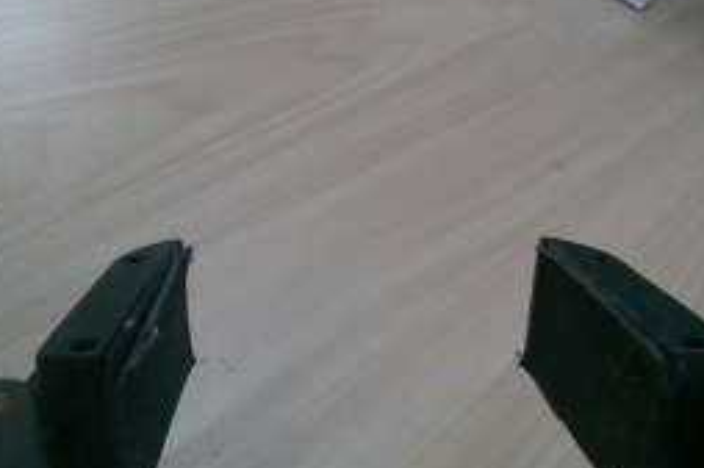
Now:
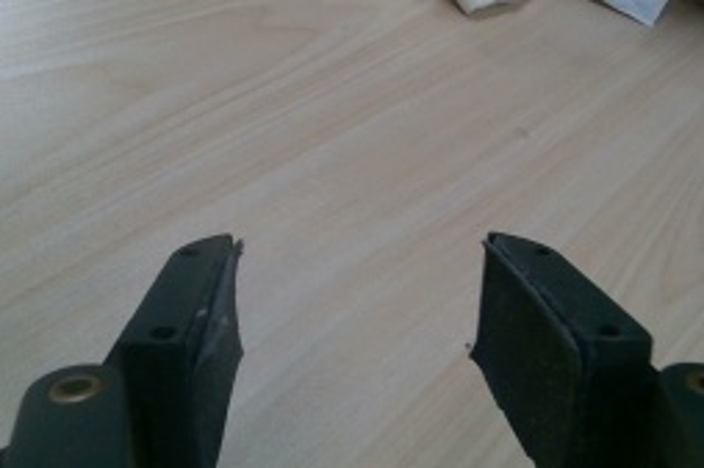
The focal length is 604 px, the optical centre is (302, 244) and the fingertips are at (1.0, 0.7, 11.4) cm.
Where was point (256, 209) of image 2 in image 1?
[306, 228]
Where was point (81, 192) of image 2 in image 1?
[144, 204]
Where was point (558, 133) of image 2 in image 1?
[594, 166]
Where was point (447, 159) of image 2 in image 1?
[488, 187]
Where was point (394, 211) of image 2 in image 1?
[438, 235]
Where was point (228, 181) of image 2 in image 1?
[281, 200]
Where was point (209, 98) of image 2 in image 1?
[263, 120]
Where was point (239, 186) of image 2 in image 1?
[291, 206]
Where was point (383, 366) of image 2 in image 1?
[428, 383]
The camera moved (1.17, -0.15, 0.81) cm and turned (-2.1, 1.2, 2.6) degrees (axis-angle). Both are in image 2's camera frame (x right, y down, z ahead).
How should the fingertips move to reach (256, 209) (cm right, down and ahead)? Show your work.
Match in image 1: (306, 228)
Lens distortion: small
With the camera's turn undone = (306, 228) rotated by (2.1, -1.2, -2.6) degrees = (292, 206)
Parallax in x = 292 - 256 = 36 px
Pixels from centre = 292 - 302 = -10 px
Depth = (focal length * move right - pixels from centre * move ahead) / parallax = (604 * 1.17 - (-10) * 0.81) / 36 = (706.68 - (-8.1)) / 36 = 714.78 / 36 = 19.9 cm
Right of the camera = (x - centre x) * depth / focal length = (256 - 302) * 19.9 / 604 = -1.5 cm
Down from the camera = (y - centre y) * depth / focal length = (209 - 244) * 19.9 / 604 = -1.2 cm
Offset = (right, down, depth) - fingertips = (-1.5, -1.2, 19.9) - (1.0, 0.7, 11.4) = (-2.5, -1.9, 8.5) cm
Between the fingers? no
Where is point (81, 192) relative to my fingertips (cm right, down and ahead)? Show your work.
Match in image 1: (144, 204)
Lens distortion: small
With the camera's turn undone = (144, 204) rotated by (2.1, -1.2, -2.6) degrees = (128, 189)
Parallax in x = 128 - 81 = 47 px
Pixels from centre = 128 - 302 = -174 px
Depth = (focal length * move right - pixels from centre * move ahead) / parallax = (604 * 1.17 - (-174) * 0.81) / 47 = (706.68 - (-140.94)) / 47 = 847.62 / 47 = 18.0 cm
Right of the camera = (x - centre x) * depth / focal length = (81 - 302) * 18.0 / 604 = -6.6 cm
Down from the camera = (y - centre y) * depth / focal length = (192 - 244) * 18.0 / 604 = -1.5 cm
Offset = (right, down, depth) - fingertips = (-6.6, -1.5, 18.0) - (1.0, 0.7, 11.4) = (-7.6, -2.2, 6.6) cm
Between the fingers? no
